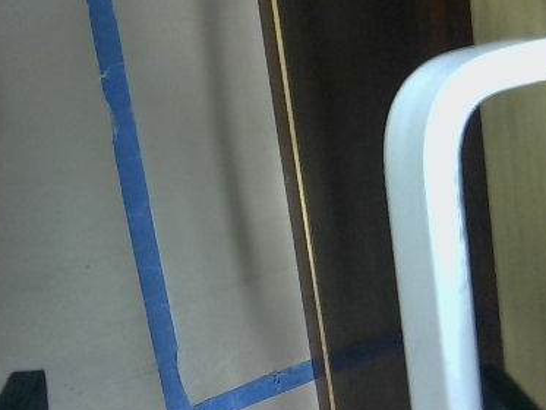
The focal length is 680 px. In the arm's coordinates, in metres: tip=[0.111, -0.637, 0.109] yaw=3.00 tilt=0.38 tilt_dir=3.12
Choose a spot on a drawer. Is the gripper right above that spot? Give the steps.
Drawer: at (354, 78)
Going straight down, the gripper lands at: (124, 270)
Error right in the image ≈ 0.061 m
Error up in the image ≈ 0.072 m
Image right, in the arm's axes = (cos(yaw), sin(yaw)) = (cos(3.00), sin(3.00)) = (-0.990, 0.141)
Image up, in the arm's axes = (-sin(yaw), cos(yaw)) = (-0.141, -0.990)
Move = error right · image right + error up · image up = 0.061 · (-0.990, 0.141) + 0.072 · (-0.141, -0.990) = (-0.071, -0.063) m
Goal = tip + move = (0.111, -0.637) + (-0.071, -0.063) = (0.040, -0.700) m
Distance to move = √((-0.071)² + (-0.063)²) = 0.095 m
Lined up (within 0.02 m)? 0.095 ≥ 0.02, so no
